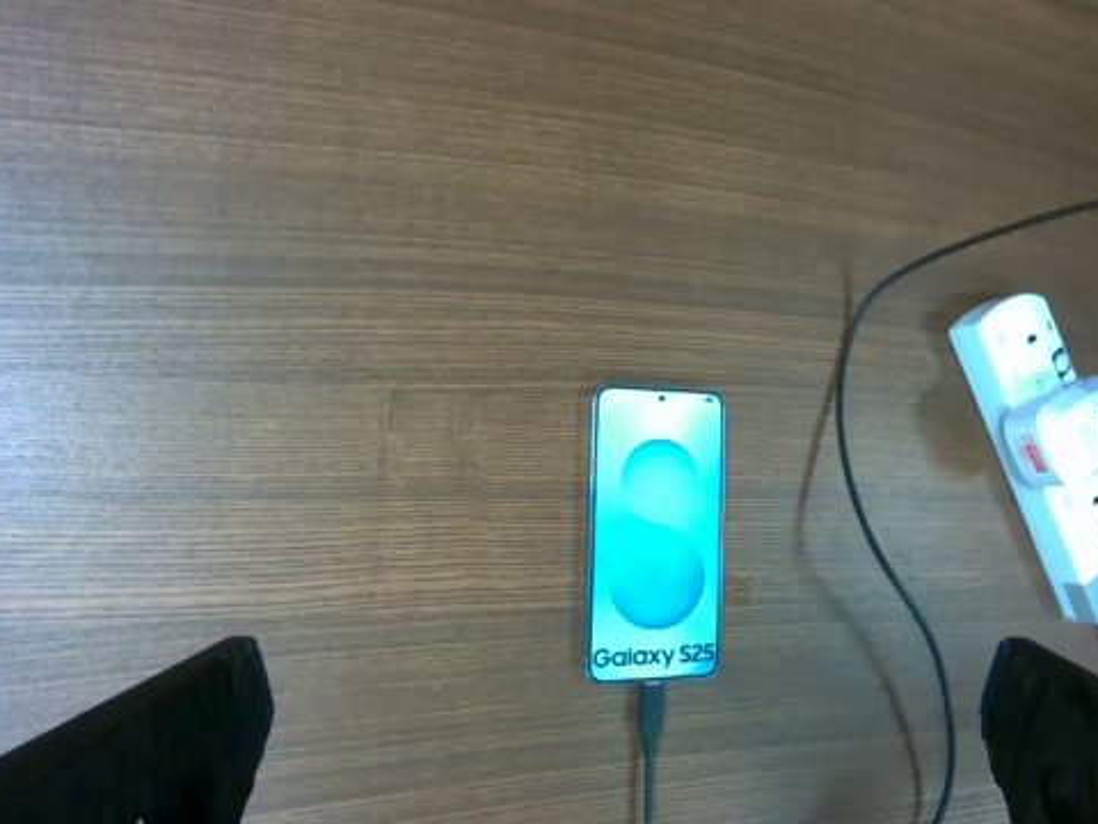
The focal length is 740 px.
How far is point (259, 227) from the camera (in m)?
0.332
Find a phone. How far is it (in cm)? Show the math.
Position in the image: (657, 479)
Edge pixels: (653, 677), (659, 389)
Size in pixels = sqrt((659 - 653)**2 + (677 - 389)**2) = 288 px
Physical size ~ 14.4 cm
Depth = focal length * physical size / size in pixels = 740 * 14.4 / 288 = 37.0 cm
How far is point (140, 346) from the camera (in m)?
0.313
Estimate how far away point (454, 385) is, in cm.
35.5
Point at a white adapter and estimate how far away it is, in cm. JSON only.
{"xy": [1057, 445], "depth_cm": 40.4}
